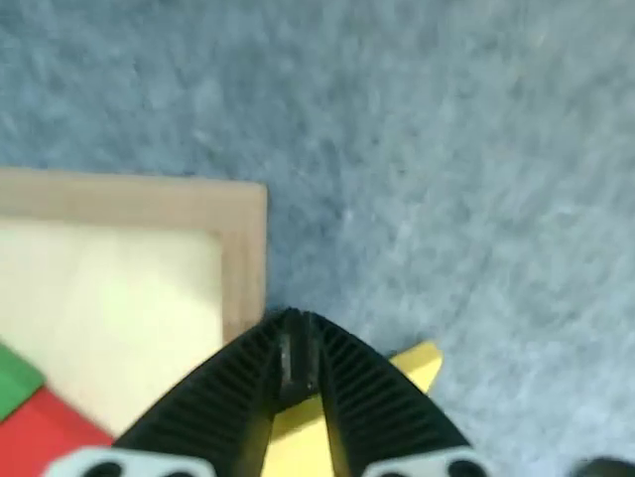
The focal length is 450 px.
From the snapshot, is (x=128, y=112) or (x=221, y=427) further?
(x=128, y=112)

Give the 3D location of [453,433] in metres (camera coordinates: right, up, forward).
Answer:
(0.023, -0.036, 0.083)

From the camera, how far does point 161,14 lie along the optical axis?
0.320ft

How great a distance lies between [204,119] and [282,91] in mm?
19

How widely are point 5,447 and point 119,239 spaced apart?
7.0cm

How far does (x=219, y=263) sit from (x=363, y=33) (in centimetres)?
6.6

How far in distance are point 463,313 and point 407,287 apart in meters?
0.017

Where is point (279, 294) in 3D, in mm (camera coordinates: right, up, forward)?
(-13, -15, 120)

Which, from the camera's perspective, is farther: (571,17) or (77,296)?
(77,296)

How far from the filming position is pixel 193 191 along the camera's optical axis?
0.362 feet

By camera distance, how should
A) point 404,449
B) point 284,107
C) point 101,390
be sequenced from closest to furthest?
point 404,449 → point 284,107 → point 101,390

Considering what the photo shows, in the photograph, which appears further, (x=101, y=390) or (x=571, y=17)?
(x=101, y=390)

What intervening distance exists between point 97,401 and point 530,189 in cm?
13.3

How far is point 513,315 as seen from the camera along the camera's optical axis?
0.120 meters

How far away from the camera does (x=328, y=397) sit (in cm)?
9.7

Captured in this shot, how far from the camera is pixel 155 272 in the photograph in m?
0.118

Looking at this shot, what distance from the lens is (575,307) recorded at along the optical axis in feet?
0.394

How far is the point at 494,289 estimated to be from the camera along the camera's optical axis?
11.8 cm

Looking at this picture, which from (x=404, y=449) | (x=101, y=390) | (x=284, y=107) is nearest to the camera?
(x=404, y=449)

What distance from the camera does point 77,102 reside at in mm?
104

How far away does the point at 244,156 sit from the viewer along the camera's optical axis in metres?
0.108

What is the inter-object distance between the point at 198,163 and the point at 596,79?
9.4cm

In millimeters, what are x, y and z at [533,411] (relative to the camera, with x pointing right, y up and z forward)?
(60, -50, 131)
